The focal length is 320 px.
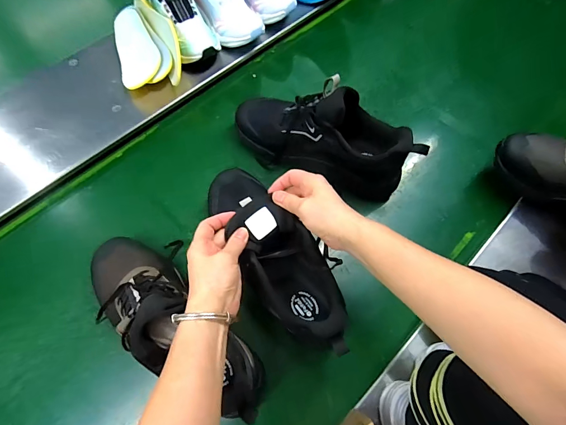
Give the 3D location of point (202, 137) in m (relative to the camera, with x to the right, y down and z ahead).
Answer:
(-0.150, -0.139, 0.592)

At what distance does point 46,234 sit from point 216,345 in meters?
0.38

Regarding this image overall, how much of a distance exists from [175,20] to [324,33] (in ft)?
1.04

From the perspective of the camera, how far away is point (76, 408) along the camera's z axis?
0.43 metres

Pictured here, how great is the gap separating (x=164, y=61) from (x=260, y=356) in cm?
54.2

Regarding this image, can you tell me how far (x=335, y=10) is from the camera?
2.452 feet

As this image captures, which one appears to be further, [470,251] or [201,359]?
[470,251]

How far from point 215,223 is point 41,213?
323 millimetres

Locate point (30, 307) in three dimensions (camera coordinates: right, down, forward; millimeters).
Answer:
(-383, 144, 481)

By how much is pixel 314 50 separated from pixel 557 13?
3.266 feet

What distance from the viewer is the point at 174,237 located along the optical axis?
1.695 feet

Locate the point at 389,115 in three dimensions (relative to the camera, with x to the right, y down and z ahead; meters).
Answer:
(0.215, -0.196, 0.639)

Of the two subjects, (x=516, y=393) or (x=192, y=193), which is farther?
(x=192, y=193)

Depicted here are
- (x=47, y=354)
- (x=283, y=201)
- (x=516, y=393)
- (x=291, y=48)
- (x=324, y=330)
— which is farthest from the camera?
(x=291, y=48)

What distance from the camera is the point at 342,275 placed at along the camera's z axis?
50.0 centimetres

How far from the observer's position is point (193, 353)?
0.28 m

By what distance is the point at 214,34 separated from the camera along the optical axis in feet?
2.01

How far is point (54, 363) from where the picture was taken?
1.496 feet

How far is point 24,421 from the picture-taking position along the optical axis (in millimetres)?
419

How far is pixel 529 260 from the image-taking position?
0.50m

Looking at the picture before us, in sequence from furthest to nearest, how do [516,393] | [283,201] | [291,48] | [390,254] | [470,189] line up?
1. [291,48]
2. [470,189]
3. [283,201]
4. [390,254]
5. [516,393]

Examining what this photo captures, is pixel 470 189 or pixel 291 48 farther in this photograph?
pixel 291 48

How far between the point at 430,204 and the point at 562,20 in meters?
1.05
